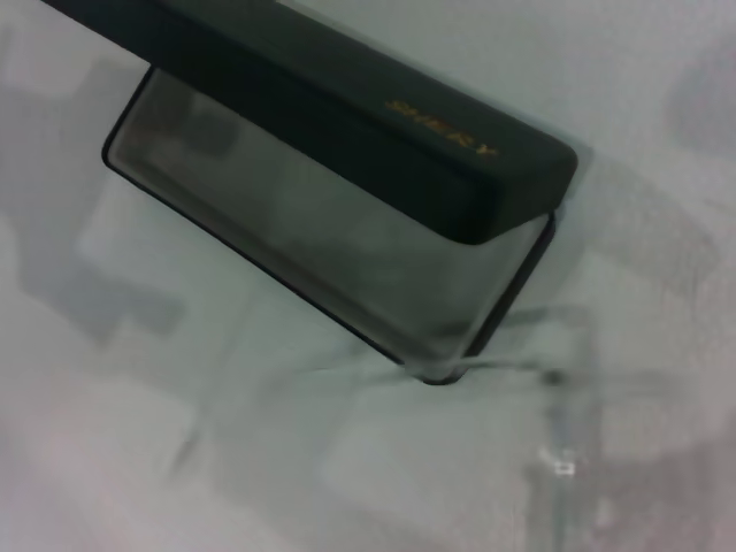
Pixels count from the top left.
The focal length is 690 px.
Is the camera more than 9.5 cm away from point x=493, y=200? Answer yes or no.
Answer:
yes
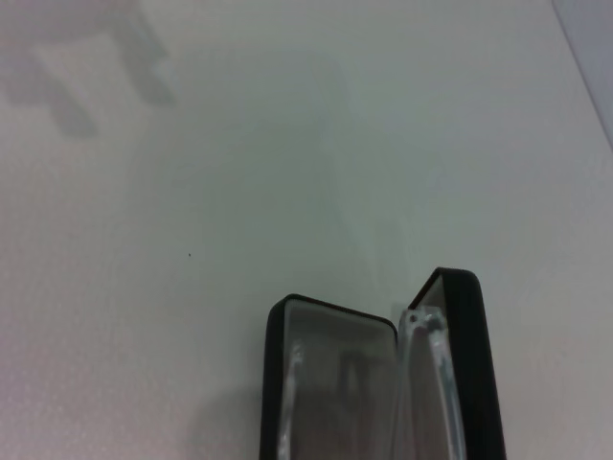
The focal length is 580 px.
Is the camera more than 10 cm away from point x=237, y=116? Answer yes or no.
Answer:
yes
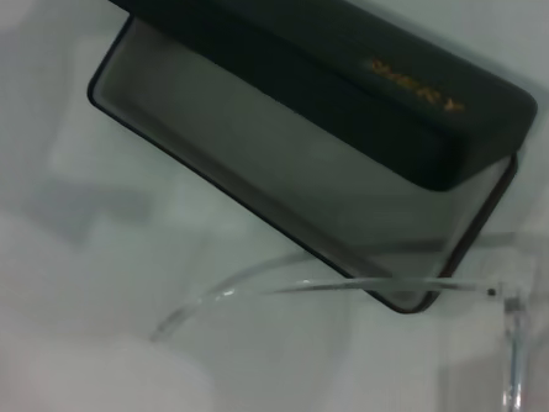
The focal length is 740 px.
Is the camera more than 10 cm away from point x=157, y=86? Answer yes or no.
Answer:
yes
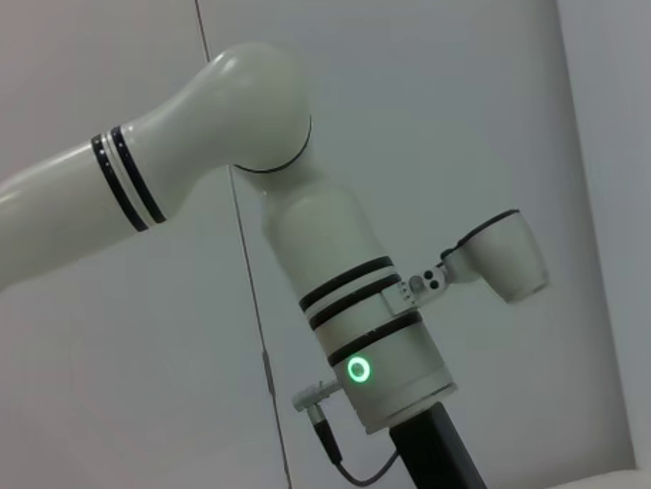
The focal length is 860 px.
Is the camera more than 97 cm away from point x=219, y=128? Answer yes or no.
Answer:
no
